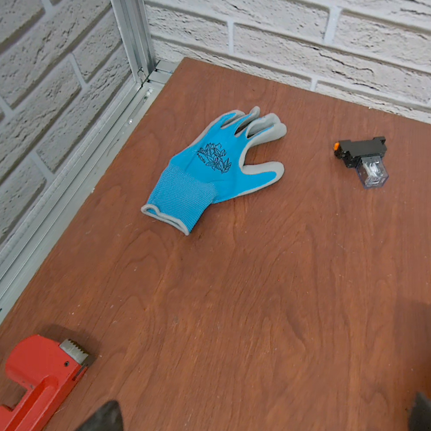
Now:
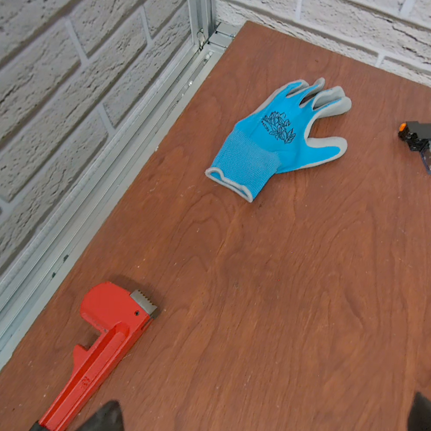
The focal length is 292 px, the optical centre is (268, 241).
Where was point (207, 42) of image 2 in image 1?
[147, 80]
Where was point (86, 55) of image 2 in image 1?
[10, 107]
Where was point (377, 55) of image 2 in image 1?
[311, 80]
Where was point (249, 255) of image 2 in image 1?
[189, 288]
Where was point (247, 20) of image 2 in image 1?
[185, 56]
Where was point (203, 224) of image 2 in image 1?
[141, 262]
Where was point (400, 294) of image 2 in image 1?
[342, 310]
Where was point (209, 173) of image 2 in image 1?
[144, 210]
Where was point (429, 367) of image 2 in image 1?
[373, 381]
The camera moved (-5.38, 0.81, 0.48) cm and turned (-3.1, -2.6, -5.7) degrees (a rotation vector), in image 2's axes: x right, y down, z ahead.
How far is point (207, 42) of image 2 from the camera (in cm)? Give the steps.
In image 1: (147, 80)
Lens distortion: small, but non-square pixels can throw off triangulation
Depth ~ 48.9 cm
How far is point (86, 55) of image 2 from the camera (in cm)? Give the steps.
In image 1: (10, 107)
Lens distortion: small, but non-square pixels can throw off triangulation
Depth ~ 31.9 cm
